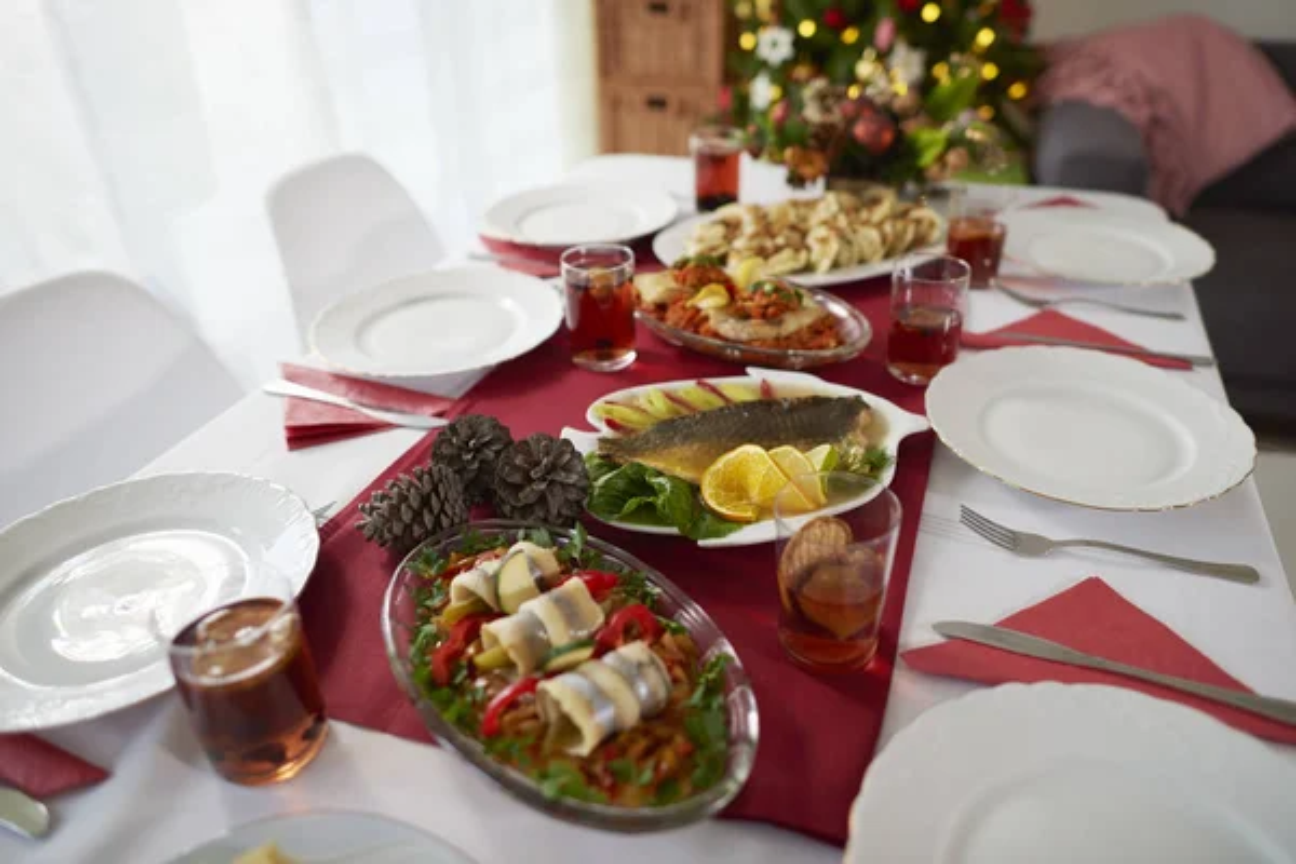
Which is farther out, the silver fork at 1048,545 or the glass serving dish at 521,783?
the silver fork
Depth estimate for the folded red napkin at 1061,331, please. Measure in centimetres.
112.9 centimetres
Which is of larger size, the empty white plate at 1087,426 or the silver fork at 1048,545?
the empty white plate
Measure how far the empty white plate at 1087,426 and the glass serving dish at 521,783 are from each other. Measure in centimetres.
53.1 centimetres
